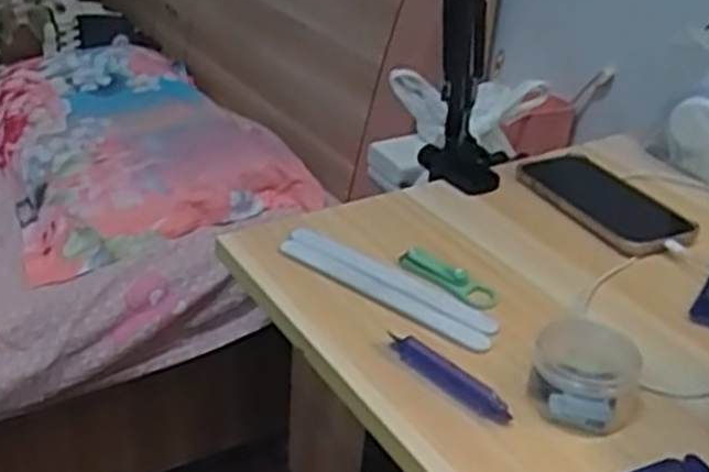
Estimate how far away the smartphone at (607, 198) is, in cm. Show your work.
Edge pixels: (523, 162), (665, 248)
Physical span across the view: about 13.7 cm
Span in the image = sqrt((665 - 523)^2 + (248 - 162)^2) = 166 px
Focal length: about 870 px
Distance from the camera = focal length * physical span / span in the image = 870 * 13.7 / 166 = 71.8 cm
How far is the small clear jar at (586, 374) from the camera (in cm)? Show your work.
Edge pixels: (586, 317), (586, 431)
Physical span across the view: about 6.6 cm
Span in the image = 431 - 317 = 114 px
Distance from the camera = focal length * physical span / span in the image = 870 * 6.6 / 114 = 50.4 cm
